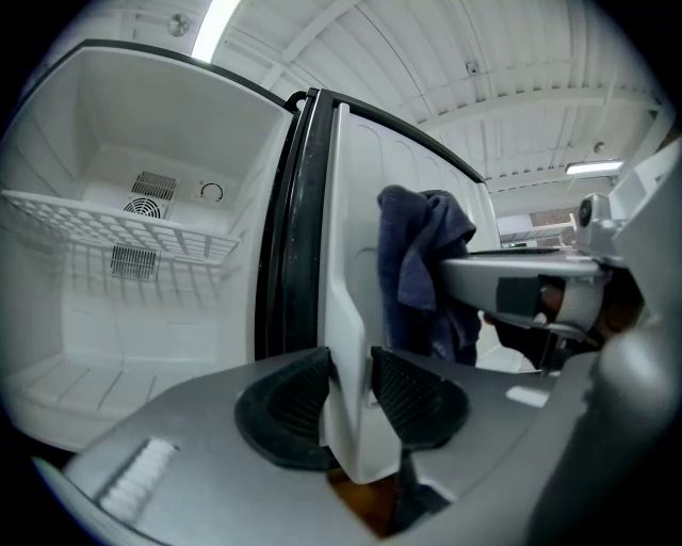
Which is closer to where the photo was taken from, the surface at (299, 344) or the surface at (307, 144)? surface at (299, 344)
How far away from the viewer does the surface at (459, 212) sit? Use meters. 0.095
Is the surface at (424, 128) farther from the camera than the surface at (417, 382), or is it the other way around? surface at (424, 128)
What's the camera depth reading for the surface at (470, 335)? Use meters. 0.094
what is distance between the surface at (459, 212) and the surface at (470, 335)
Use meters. 0.087
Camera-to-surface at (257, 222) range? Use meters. 0.145
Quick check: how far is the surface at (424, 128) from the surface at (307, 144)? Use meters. 2.224
